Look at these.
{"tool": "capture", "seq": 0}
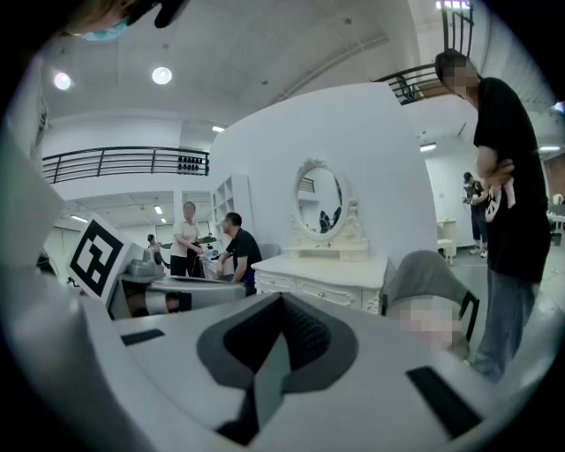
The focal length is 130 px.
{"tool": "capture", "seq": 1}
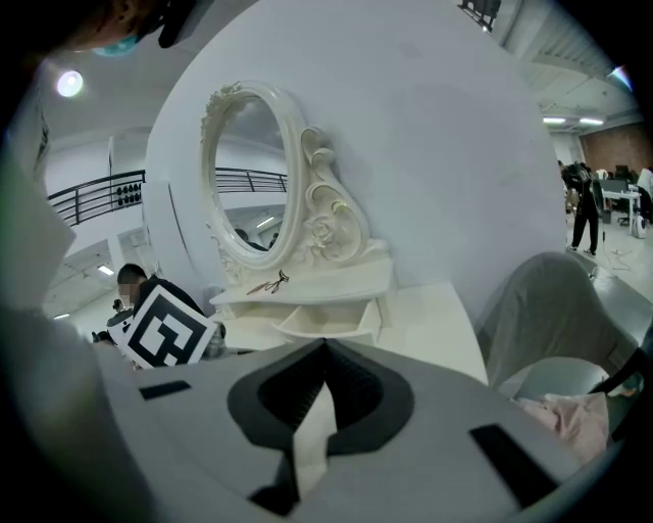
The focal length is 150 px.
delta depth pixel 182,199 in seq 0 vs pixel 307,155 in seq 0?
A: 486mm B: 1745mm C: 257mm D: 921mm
B
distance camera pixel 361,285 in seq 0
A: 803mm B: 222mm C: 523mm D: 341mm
C
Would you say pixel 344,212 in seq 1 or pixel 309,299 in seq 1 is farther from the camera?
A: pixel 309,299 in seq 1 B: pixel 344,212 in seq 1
B
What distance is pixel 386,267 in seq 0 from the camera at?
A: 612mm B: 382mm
A
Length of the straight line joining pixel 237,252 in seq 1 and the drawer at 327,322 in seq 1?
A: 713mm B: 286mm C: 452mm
C
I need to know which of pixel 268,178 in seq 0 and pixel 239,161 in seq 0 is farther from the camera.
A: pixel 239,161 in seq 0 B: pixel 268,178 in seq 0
A
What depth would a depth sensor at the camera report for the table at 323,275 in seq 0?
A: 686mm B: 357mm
A
